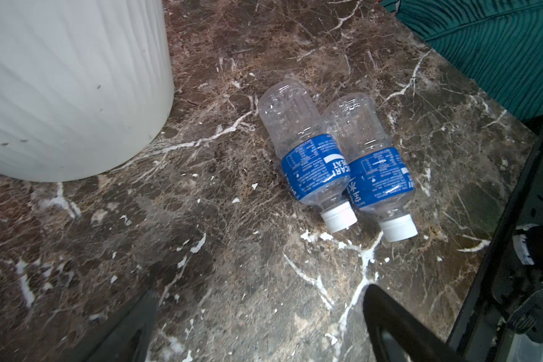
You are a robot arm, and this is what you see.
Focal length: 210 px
What left-right shift would put the TCP in line with the blue-labelled bottle at [313, 162]?
Options: left: 5.6 centimetres | right: 5.6 centimetres
right: 5.6 centimetres
How far ahead of your fingertips is the blue-labelled bottle at [313, 162], counting only the way the gripper faces?
Options: 12.9 centimetres | 21.2 centimetres
12.9 centimetres
